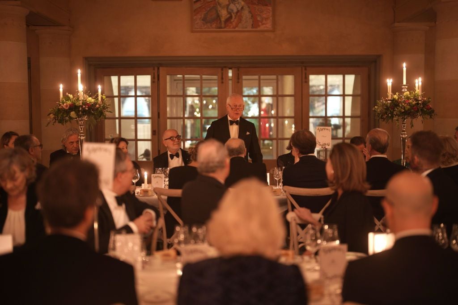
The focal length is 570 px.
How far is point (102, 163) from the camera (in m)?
2.881
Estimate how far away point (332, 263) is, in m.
2.777
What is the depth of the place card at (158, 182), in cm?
631.2
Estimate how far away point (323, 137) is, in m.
7.137
